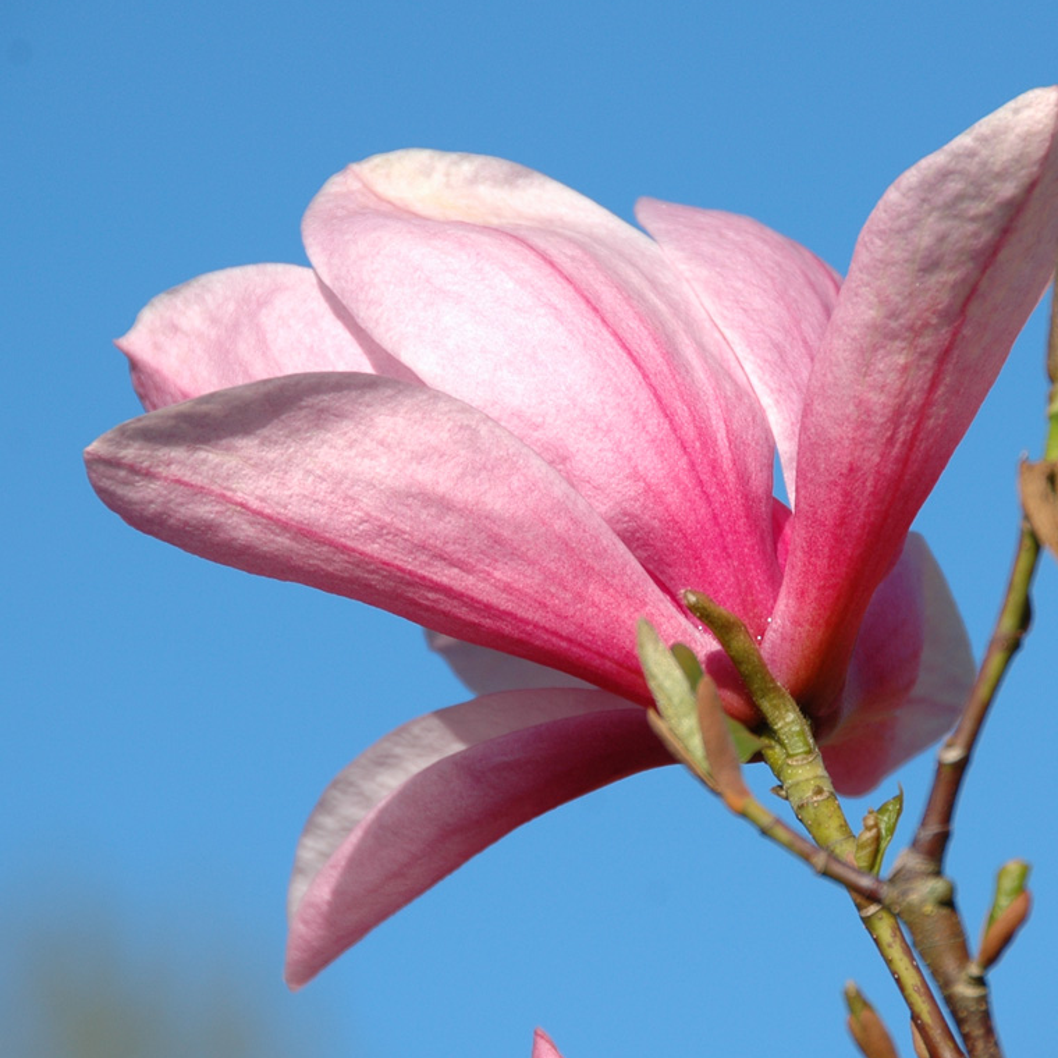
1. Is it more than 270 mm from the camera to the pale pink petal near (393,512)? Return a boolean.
true
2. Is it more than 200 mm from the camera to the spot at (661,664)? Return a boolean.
true
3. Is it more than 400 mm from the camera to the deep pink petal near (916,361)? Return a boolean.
false
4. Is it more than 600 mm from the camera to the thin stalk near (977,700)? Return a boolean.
false
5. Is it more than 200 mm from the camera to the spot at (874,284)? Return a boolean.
true
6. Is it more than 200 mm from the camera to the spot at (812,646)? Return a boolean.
true
